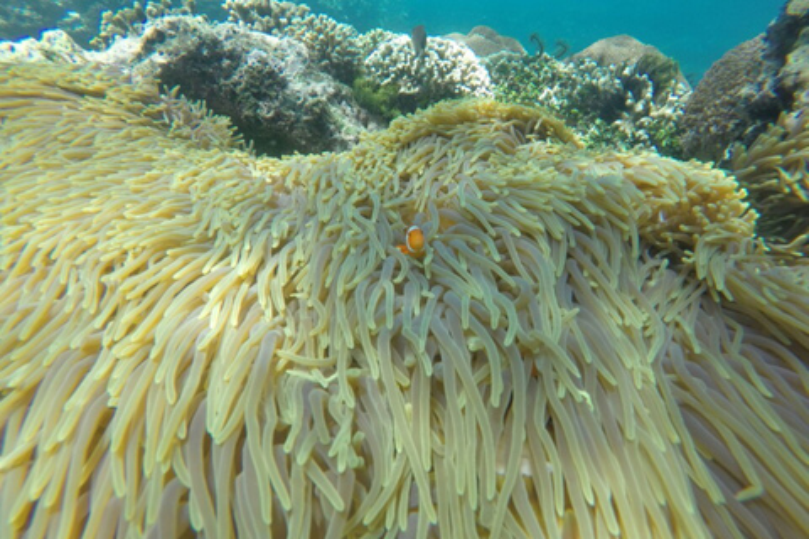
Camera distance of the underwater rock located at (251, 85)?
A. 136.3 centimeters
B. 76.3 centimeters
B

